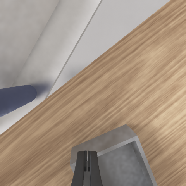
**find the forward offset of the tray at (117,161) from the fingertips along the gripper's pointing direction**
50 mm.

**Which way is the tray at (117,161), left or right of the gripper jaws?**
Right.

